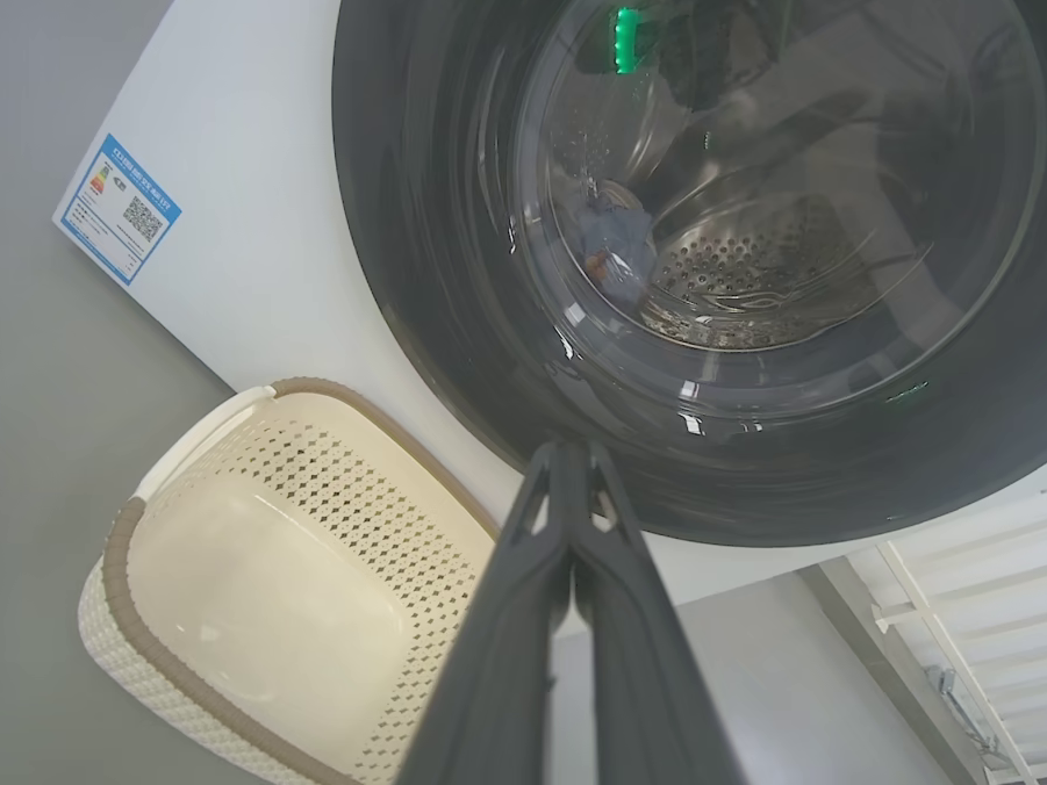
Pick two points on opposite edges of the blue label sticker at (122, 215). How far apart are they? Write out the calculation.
Physical size ≈ 7.0 cm
Endpoints: (81, 177), (156, 247)
Size in pixels = √((156 - 81)² + (247 - 177)²) = 103 px
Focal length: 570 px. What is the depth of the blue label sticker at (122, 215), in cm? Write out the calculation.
Distance = focal length × physical size / size in pixels = 570 × 7.0 / 103 = 38.7 cm
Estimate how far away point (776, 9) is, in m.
0.297
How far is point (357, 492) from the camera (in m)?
0.475
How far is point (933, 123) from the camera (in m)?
0.309
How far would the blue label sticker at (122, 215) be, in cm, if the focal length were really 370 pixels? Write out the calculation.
Distance = focal length × physical size / size in pixels = 370 × 7.0 / 103 = 25.1 cm
